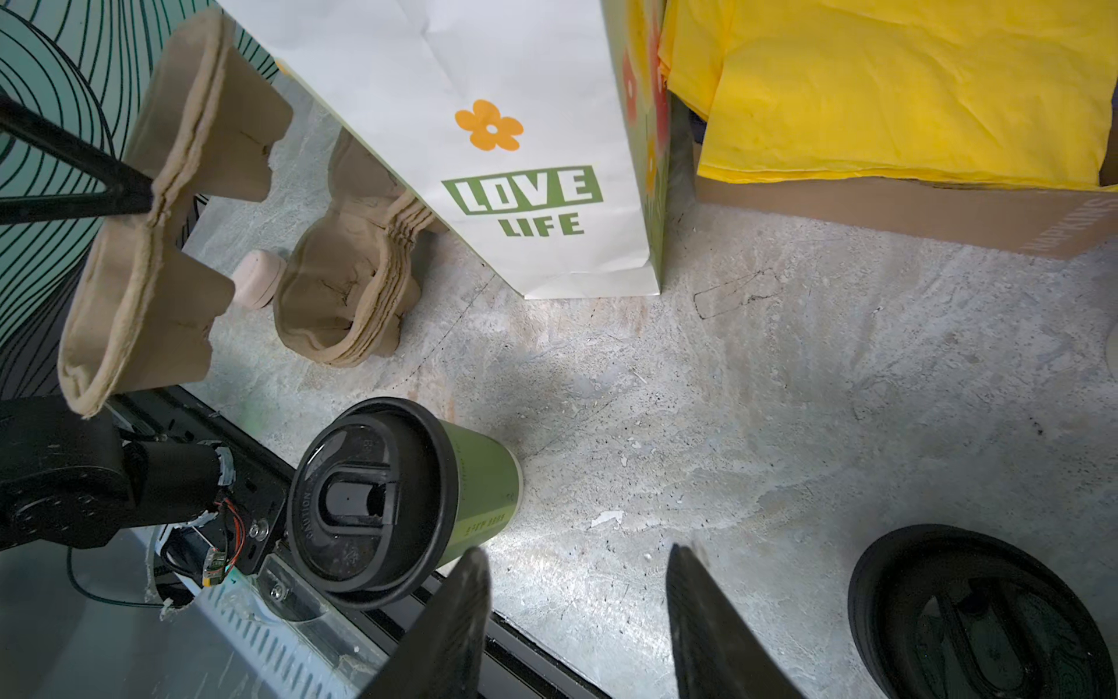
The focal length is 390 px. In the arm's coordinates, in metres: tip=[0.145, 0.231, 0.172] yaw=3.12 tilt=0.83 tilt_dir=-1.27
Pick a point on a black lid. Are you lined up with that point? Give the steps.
Black lid: at (374, 486)
Where the gripper would land if lowered vertically: (660, 513)
Error right in the image ≈ -0.108 m
Error up in the image ≈ 0.017 m
Image right, in the arm's axes = (cos(yaw), sin(yaw)) = (cos(3.12), sin(3.12)) = (-1.000, 0.022)
Image up, in the arm's axes = (-sin(yaw), cos(yaw)) = (-0.022, -1.000)
Move = error right * image right + error up * image up = -0.108 * (-1.000, 0.022) + 0.017 * (-0.022, -1.000) = (0.108, -0.019) m
Target = tip + move = (0.145, 0.231) + (0.108, -0.019) = (0.253, 0.212) m
Distance to move = sqrt(0.108^2 + (-0.019)^2) = 0.110 m
Lined up (within 0.02 m)? 0.110 >= 0.02, so no
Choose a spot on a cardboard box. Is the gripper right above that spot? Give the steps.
Cardboard box: at (1034, 222)
Where the gripper would land if lowered vertically: (660, 513)
Error right in the image ≈ 0.202 m
Error up in the image ≈ 0.134 m
Image right, in the arm's axes = (cos(yaw), sin(yaw)) = (cos(3.12), sin(3.12)) = (-1.000, 0.022)
Image up, in the arm's axes = (-sin(yaw), cos(yaw)) = (-0.022, -1.000)
Move = error right * image right + error up * image up = 0.202 * (-1.000, 0.022) + 0.134 * (-0.022, -1.000) = (-0.205, -0.130) m
Target = tip + move = (0.145, 0.231) + (-0.205, -0.130) = (-0.060, 0.101) m
Distance to move = sqrt((-0.205)^2 + (-0.130)^2) = 0.243 m
Lined up (within 0.02 m)? 0.243 >= 0.02, so no
